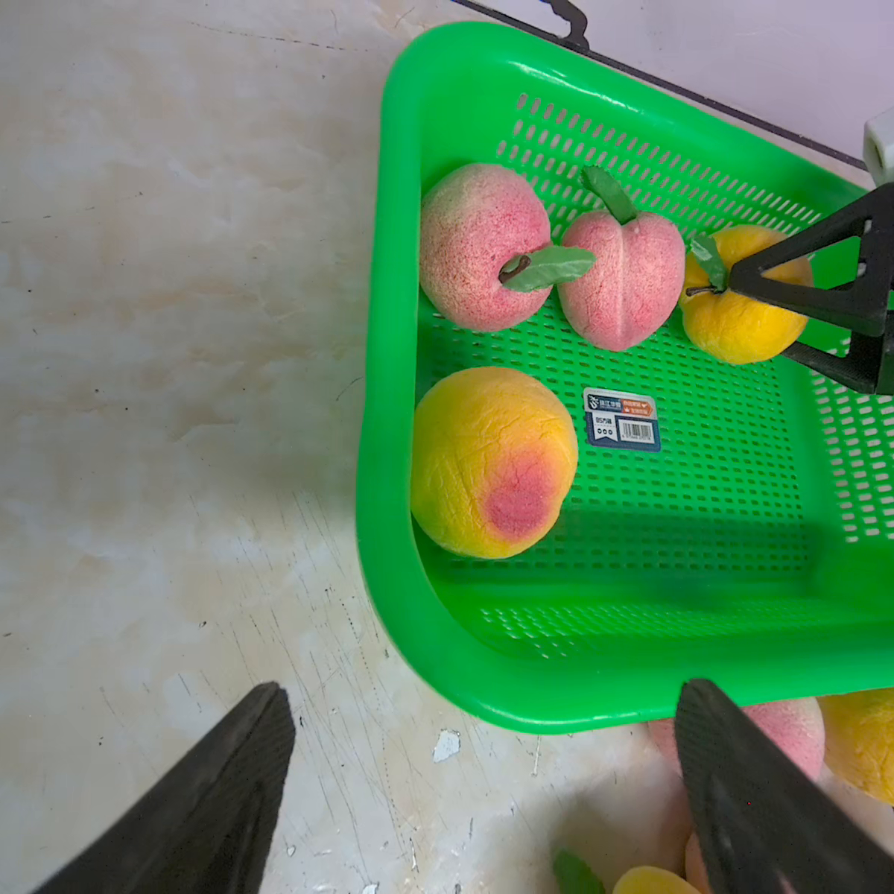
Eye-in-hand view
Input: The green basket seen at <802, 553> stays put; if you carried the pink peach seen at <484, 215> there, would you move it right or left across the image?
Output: right
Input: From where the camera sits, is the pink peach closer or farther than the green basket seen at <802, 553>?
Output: closer
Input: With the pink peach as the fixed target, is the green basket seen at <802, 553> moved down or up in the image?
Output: up
